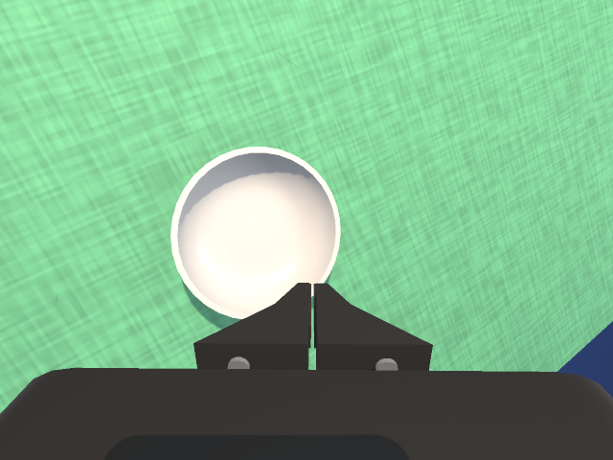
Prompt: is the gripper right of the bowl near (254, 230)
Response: yes

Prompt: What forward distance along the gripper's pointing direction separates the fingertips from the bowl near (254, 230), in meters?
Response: It's 0.069 m.

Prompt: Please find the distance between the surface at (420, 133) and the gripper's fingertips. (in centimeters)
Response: Roughly 16.0 cm.

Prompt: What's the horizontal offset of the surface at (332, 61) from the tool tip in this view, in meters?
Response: Should be 0.012 m right.

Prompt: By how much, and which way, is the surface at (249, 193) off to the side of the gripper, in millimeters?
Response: Looks like 35 mm left.

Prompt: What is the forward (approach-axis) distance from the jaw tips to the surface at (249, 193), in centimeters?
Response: Around 7.4 cm forward.

